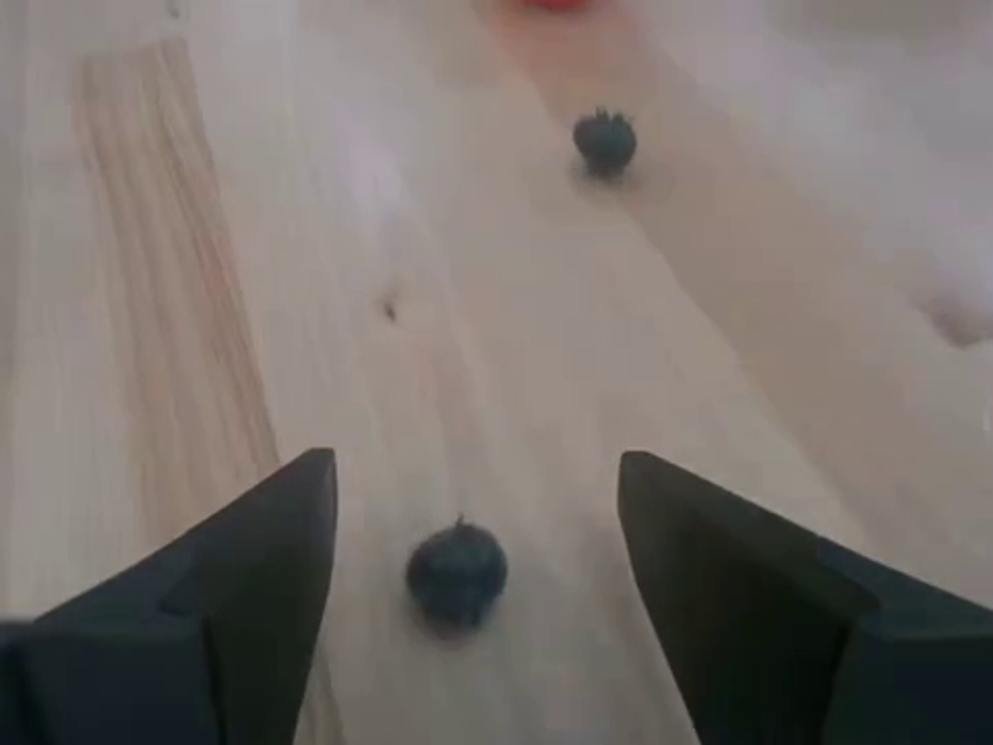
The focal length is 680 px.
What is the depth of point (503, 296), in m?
0.153
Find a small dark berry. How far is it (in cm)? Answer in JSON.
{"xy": [456, 565], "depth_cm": 11.1}
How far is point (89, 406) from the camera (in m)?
0.138
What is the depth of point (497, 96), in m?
0.203
